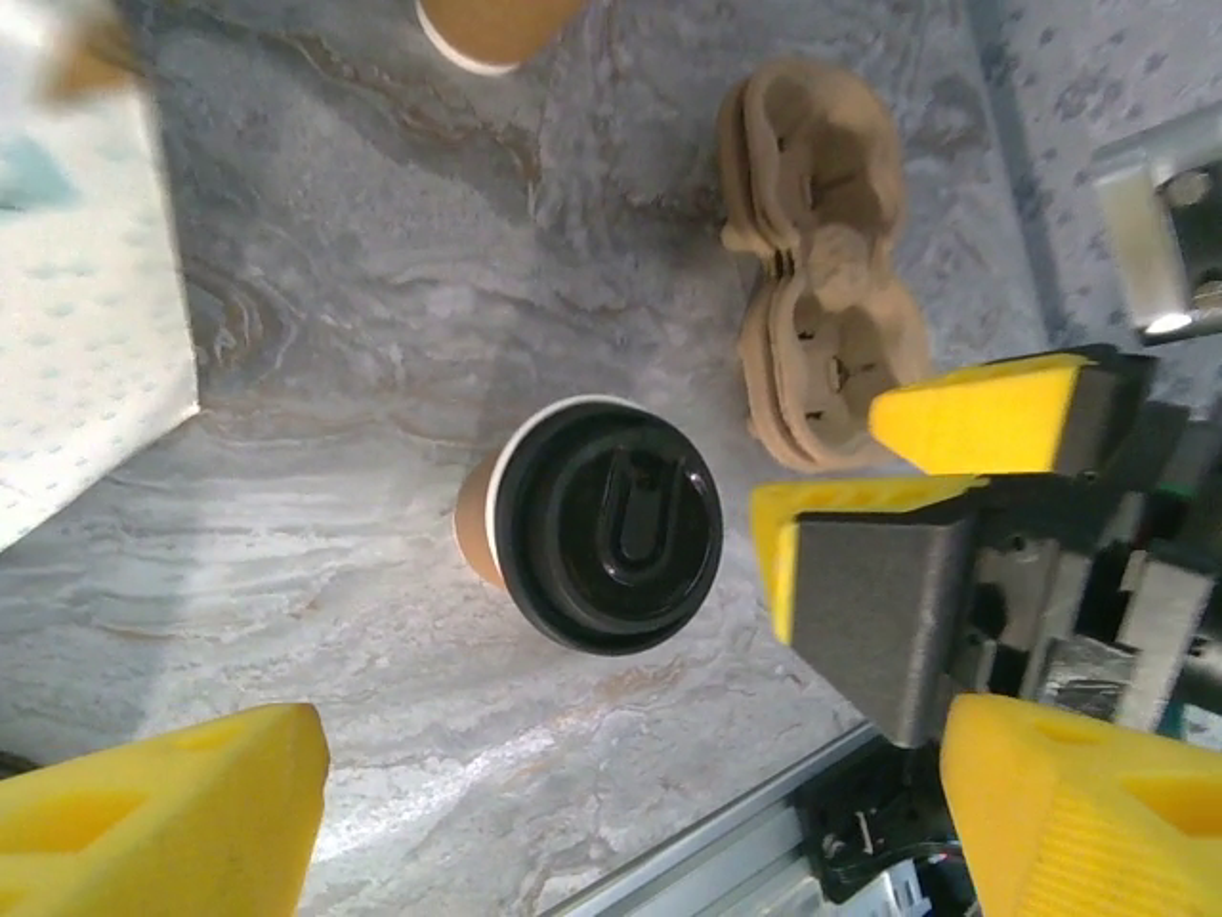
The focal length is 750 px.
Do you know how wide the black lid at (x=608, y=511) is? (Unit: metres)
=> 0.082 metres
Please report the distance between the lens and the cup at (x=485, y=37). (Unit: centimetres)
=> 33.5 centimetres
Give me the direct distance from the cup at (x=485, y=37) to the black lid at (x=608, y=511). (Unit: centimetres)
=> 23.0 centimetres
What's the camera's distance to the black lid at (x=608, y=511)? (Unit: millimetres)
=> 255 millimetres
